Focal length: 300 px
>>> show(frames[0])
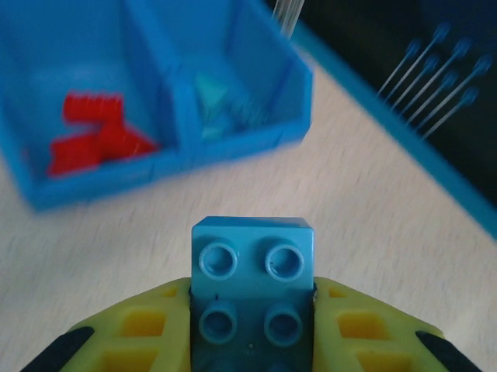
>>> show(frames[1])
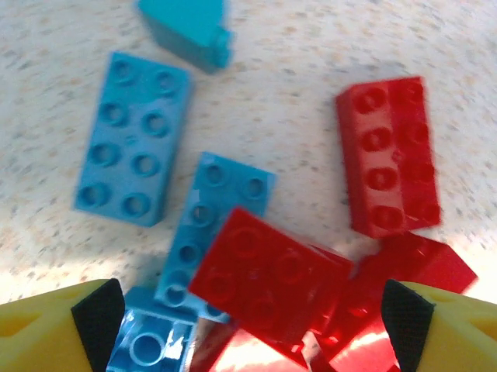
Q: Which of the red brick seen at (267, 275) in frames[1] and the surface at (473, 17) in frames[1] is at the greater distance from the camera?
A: The surface at (473, 17) in frames[1].
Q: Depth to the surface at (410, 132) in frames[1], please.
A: Approximately 121 mm.
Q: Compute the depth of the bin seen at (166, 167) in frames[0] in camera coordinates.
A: Approximately 307 mm.
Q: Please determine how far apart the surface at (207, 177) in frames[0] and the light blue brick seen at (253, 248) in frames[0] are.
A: Approximately 293 mm.
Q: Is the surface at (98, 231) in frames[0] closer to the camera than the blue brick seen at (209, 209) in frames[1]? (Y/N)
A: N.
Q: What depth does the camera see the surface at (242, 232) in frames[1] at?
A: Approximately 98 mm.
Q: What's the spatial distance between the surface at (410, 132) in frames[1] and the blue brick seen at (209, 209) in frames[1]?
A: Approximately 86 mm.
